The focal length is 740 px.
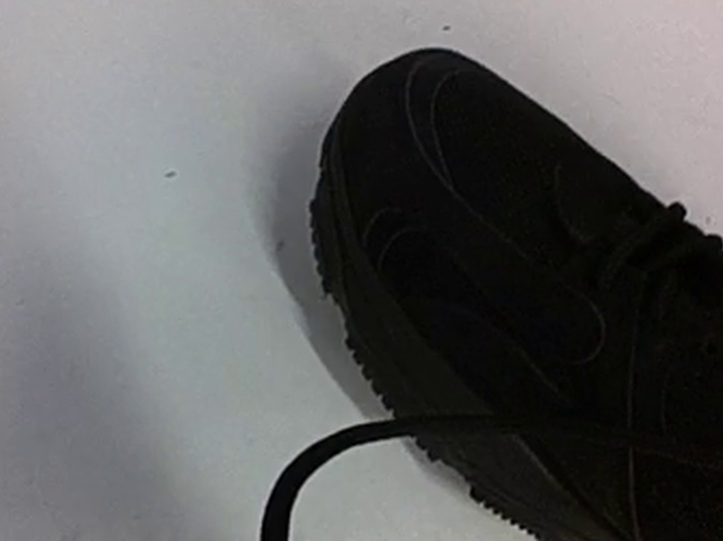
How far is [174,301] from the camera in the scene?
25.1 centimetres

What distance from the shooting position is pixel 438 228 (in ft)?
0.597

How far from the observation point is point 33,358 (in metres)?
0.239

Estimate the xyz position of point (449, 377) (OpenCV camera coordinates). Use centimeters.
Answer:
(2.1, 2.6, 17.6)

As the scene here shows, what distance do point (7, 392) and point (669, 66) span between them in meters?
0.307

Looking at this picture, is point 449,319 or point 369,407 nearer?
point 449,319

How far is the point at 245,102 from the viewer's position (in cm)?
27.9

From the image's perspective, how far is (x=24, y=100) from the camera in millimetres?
272

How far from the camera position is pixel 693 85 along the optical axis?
308 millimetres

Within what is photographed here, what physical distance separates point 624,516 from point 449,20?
8.80 inches

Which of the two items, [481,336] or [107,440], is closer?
[481,336]

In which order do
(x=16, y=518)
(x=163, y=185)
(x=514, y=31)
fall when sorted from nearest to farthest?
(x=16, y=518) < (x=163, y=185) < (x=514, y=31)

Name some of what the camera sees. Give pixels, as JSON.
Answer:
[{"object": "thin black lace", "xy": [278, 539]}]

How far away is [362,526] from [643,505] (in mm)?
113

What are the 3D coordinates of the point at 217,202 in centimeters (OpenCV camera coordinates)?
(-5.2, -2.5, 26.5)

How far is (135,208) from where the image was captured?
0.856ft

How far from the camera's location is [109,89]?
276 millimetres

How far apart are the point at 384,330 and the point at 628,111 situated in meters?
0.172
